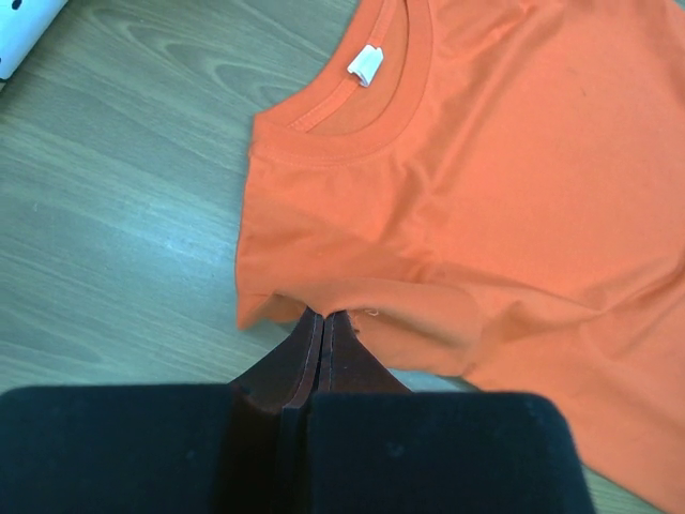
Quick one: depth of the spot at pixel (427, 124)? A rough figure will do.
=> 331 millimeters
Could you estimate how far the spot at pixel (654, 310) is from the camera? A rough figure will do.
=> 361 millimeters
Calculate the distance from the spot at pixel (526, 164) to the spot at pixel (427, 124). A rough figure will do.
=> 91 millimeters
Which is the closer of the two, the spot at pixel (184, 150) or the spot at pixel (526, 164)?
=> the spot at pixel (184, 150)
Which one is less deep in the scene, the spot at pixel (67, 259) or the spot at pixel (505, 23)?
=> the spot at pixel (67, 259)
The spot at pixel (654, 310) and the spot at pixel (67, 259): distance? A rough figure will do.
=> 458 millimeters
